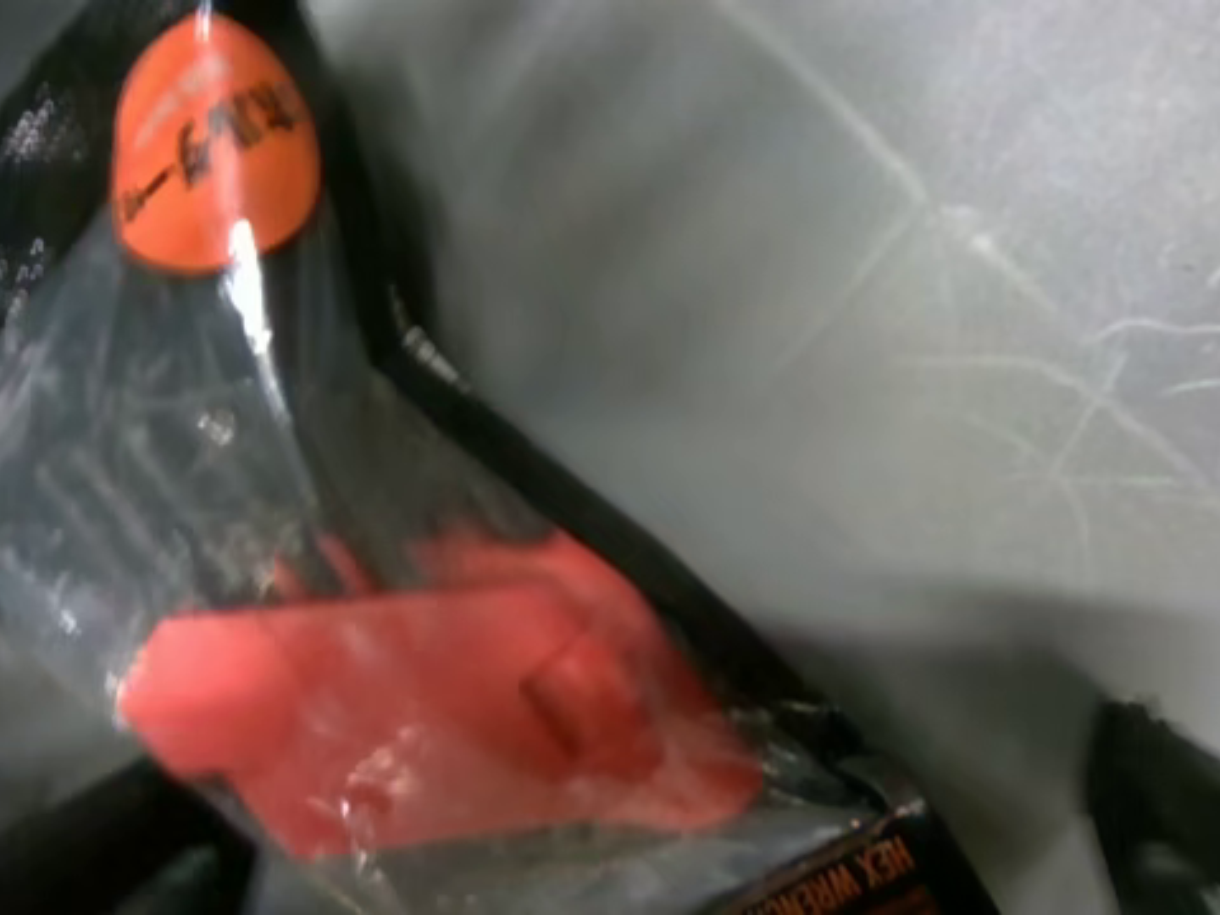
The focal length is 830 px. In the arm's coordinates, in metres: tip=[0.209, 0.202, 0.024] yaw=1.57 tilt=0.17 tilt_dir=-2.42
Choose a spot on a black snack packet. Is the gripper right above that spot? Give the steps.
Black snack packet: pixel (379, 626)
Where the gripper would land: (674, 751)
Gap right in the image ≈ -0.024 m
Gap up in the image ≈ 0.025 m
Image right, in the arm's axes = (cos(yaw), sin(yaw)) = (cos(1.57), sin(1.57)) = (0.001, 1.000)
Image up, in the arm's axes = (-sin(yaw), cos(yaw)) = (-1.000, 0.001)
Move = gap right × image right + gap up × image up = -0.024 × (0.001, 1.000) + 0.025 × (-1.000, 0.001) = (-0.025, -0.024) m
New position = tip + move = (0.209, 0.202) + (-0.025, -0.024) = (0.184, 0.178) m
Length of the move = √((-0.025)² + (-0.024)²) = 0.035 m
Lined up (within 0.02 m)? 0.035 ≥ 0.02, so no
